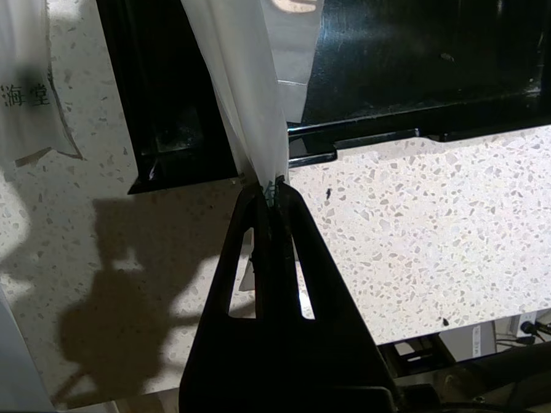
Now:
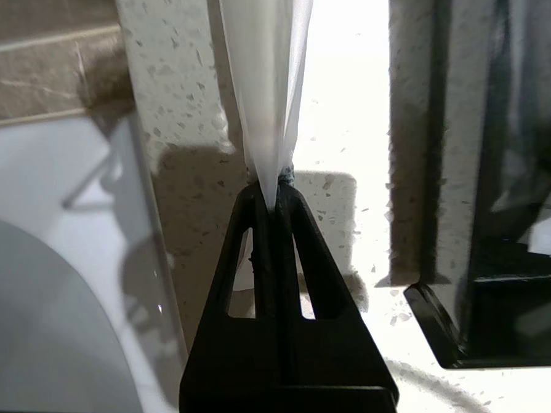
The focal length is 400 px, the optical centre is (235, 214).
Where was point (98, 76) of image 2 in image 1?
out of view
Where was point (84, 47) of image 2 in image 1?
out of view
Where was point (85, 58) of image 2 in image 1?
out of view
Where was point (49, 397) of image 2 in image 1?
out of view
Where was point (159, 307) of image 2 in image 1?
hidden
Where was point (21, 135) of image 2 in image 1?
out of view
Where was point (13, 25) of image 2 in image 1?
out of view
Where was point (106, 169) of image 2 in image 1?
out of view
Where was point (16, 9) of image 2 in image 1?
out of view
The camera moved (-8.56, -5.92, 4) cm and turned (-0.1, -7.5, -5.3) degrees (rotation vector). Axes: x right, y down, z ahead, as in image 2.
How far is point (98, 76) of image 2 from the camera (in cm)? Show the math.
In image 1: out of view, so can't triangulate
Estimated depth ≈ 40.9 cm
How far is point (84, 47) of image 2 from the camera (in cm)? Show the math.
In image 1: out of view, so can't triangulate
Estimated depth ≈ 40.2 cm
